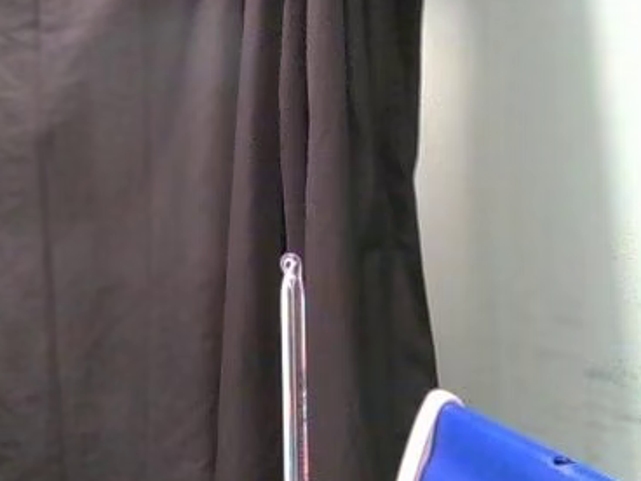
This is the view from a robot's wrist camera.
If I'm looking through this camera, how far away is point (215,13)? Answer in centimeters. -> 116.2 centimeters
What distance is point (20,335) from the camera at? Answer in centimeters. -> 119.1 centimeters
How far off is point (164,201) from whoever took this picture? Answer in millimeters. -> 1173 millimeters
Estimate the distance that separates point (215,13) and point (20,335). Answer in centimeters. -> 66.7 centimeters
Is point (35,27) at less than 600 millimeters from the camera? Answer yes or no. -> No
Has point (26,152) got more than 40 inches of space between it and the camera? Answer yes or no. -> Yes
